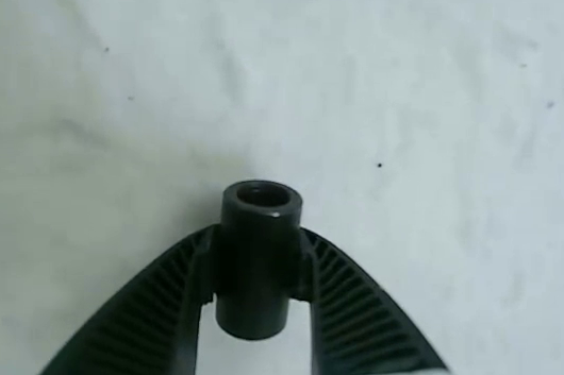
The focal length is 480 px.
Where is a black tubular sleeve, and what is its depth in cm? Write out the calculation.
Location: (255, 286)
Edge pixels: (262, 181), (262, 339)
Apparent size = 339 - 181 = 158 px
True size ≈ 4.3 cm
Distance = focal length × true size / apparent size = 480 × 4.3 / 158 = 13.1 cm
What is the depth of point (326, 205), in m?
0.150
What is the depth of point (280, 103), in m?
0.141
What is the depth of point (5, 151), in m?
0.133
